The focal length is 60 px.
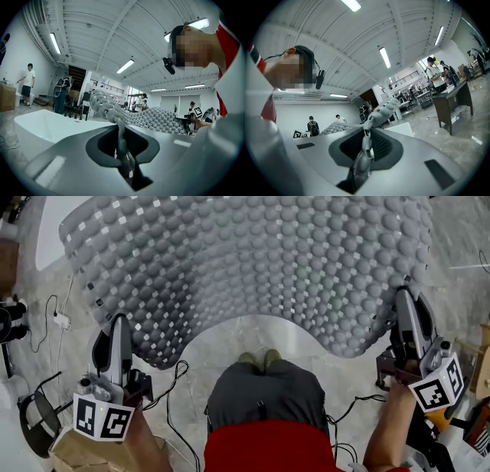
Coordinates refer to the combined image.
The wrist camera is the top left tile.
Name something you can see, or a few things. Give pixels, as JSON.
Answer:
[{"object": "tub", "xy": [50, 126]}, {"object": "mat", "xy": [153, 119]}]

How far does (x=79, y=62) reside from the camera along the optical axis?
2.808 metres

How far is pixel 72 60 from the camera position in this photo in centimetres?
257.3

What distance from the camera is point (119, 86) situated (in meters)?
4.889
